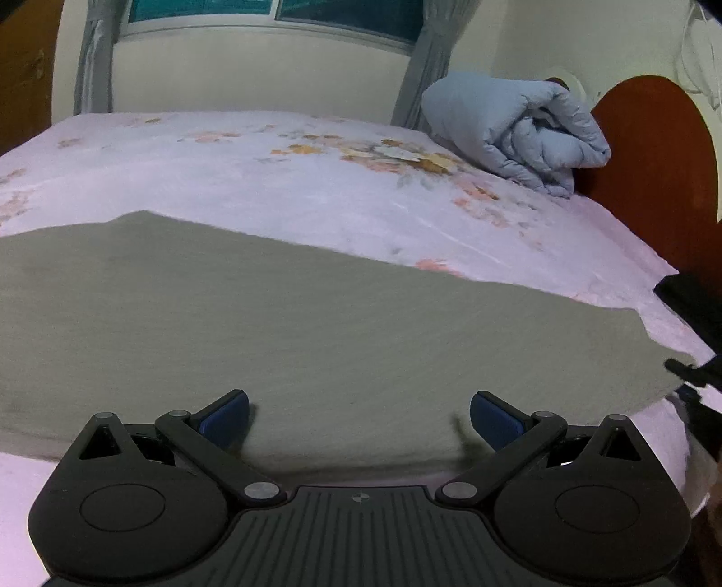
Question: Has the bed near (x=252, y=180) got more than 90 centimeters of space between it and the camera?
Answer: nope

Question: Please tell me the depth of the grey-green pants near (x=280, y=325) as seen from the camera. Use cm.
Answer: around 23.7 centimeters

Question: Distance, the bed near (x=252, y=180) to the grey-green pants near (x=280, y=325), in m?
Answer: around 0.304 meters

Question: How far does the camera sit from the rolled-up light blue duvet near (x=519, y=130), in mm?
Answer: around 764 millimeters

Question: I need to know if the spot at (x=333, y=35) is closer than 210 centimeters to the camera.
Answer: yep

